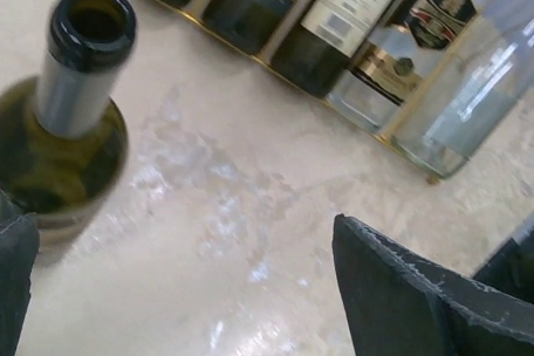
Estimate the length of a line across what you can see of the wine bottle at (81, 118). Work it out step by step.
Physical span ≈ 6.2 cm
Opposite edges: (6, 89), (127, 137)
Apparent span = sqrt((127 - 6)^2 + (137 - 89)^2) = 130 px
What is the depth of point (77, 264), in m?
0.410
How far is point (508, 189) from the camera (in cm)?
64.4
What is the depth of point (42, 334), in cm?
38.1
